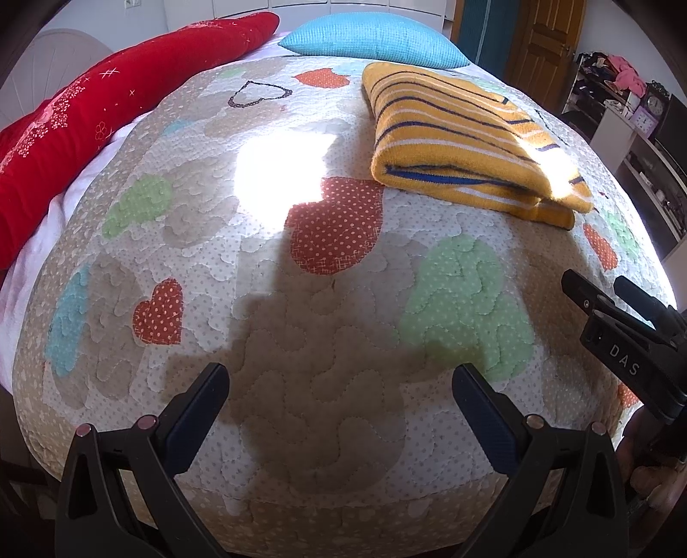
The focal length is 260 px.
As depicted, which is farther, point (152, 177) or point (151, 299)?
point (152, 177)

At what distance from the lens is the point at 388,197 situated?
0.185m

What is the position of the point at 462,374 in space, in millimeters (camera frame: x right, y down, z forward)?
(52, 37, 99)

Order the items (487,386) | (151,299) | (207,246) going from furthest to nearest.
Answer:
(207,246)
(151,299)
(487,386)

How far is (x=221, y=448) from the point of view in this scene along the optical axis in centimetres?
10.0

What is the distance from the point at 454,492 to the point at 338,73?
0.560 meters

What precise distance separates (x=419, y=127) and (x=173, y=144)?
0.287 meters

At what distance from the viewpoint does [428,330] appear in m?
0.133

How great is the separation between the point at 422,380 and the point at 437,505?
6.8 cm

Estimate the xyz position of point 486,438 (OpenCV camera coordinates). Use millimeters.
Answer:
(52, 53, 72)

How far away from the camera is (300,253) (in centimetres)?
15.9

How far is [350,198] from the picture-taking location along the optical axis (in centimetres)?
18.4

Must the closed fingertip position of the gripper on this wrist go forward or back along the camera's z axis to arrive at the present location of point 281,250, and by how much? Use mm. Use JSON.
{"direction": "forward", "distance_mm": 30}

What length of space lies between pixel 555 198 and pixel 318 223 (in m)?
0.190

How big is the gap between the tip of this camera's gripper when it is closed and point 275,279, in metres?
0.058

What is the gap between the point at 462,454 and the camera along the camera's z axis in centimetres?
10.1

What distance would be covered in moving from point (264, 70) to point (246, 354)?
0.537 meters

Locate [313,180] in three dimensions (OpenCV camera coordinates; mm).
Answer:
(-21, -84, 196)

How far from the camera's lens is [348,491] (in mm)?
94

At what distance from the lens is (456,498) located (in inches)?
3.53

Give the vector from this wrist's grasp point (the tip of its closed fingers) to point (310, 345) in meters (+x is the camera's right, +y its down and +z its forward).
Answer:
(-0.015, -0.006, -0.001)

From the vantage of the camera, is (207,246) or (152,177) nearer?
(207,246)

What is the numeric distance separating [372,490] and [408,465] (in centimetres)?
2.1

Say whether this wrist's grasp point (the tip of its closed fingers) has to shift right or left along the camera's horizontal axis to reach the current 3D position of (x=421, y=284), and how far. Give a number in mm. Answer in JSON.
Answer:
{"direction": "right", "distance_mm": 47}

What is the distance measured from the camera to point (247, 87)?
0.341 meters

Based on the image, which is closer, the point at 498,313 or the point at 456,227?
the point at 498,313

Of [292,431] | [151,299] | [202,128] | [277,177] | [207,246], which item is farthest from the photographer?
[202,128]
